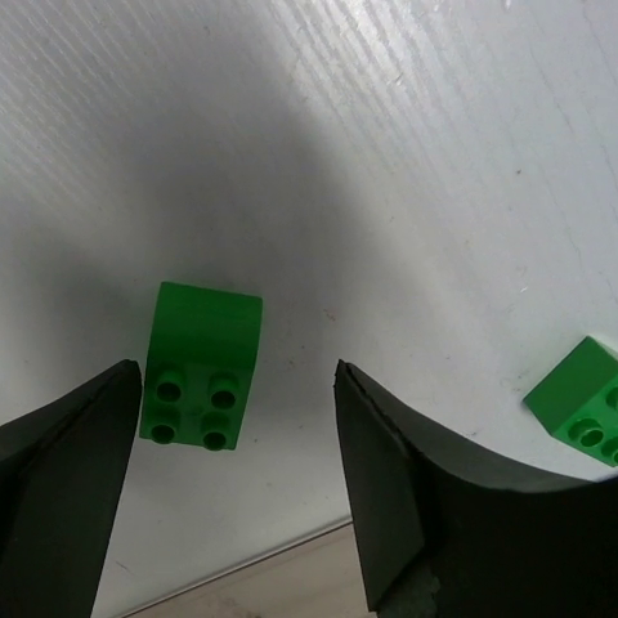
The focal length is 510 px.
[request] The green lego seen at (204, 340) would linger in the frame longest under a pan in which direction, right or left?
A) right
B) left
[reply] B
[request] With col = int(2 * x / width), which index would the green lego seen at (204, 340) get, column 0 or column 1?
A) column 1
B) column 0
[reply] B
